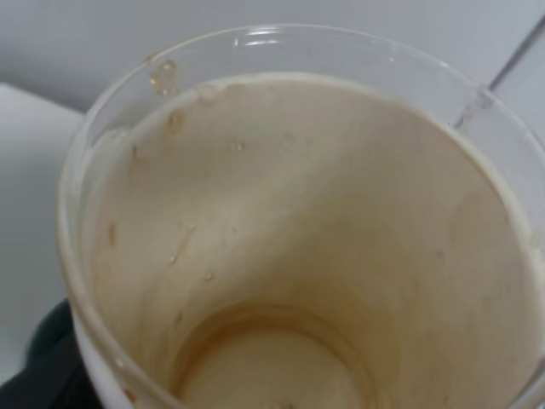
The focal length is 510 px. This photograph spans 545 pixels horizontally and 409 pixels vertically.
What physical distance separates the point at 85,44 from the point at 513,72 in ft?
0.910

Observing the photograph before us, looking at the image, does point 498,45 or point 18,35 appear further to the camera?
point 18,35

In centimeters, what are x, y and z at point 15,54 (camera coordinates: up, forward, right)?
(11.2, 37.9, -18.7)

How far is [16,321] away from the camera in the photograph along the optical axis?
28.4cm

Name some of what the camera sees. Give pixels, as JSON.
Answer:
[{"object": "held cup", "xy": [298, 239]}, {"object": "beverage", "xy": [256, 359]}]

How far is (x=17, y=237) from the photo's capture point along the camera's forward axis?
1.047 feet

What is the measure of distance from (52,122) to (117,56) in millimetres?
66

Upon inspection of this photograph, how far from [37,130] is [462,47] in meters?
0.282

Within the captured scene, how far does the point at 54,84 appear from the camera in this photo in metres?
0.391

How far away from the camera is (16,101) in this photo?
0.367 metres

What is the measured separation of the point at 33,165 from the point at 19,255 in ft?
0.218

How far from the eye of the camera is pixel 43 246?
0.320m

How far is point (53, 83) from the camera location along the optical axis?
391 mm

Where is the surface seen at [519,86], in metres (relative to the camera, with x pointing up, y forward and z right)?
(0.073, 0.311, 0.149)

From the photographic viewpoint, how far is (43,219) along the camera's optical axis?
0.330m

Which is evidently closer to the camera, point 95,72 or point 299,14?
point 299,14

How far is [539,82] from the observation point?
1.001ft
